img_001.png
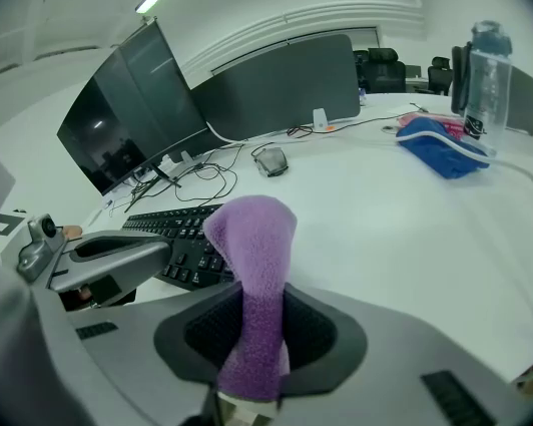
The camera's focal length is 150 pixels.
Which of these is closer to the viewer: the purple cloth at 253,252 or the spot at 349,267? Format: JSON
{"estimate": "purple cloth at 253,252"}
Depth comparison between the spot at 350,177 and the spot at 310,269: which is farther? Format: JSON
{"estimate": "spot at 350,177"}
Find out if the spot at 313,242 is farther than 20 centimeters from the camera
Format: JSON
{"estimate": false}
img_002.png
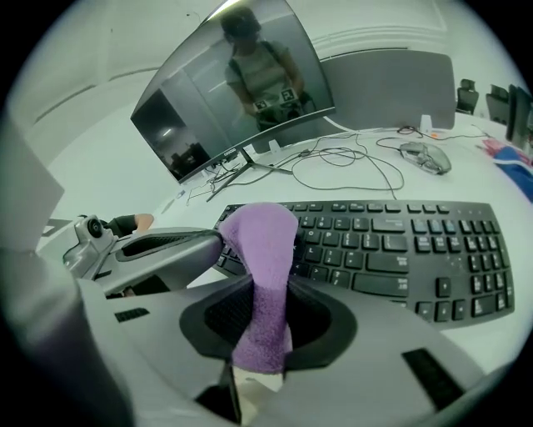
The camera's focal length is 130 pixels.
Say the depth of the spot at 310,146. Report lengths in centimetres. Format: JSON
{"estimate_cm": 39.0}
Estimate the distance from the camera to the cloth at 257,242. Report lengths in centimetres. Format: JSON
{"estimate_cm": 11.1}
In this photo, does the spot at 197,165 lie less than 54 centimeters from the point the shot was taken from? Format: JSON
{"estimate": true}
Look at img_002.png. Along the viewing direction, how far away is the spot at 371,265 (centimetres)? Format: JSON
{"estimate_cm": 8.5}
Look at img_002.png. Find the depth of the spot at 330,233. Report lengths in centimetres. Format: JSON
{"estimate_cm": 12.2}
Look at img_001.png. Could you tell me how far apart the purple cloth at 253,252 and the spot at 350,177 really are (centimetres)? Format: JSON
{"estimate_cm": 20.1}
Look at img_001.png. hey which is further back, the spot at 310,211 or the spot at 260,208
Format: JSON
{"estimate": "spot at 310,211"}
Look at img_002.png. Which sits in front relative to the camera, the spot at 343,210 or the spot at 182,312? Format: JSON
{"estimate": "spot at 182,312"}
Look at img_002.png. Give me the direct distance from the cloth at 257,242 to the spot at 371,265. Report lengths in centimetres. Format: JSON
{"estimate_cm": 10.2}
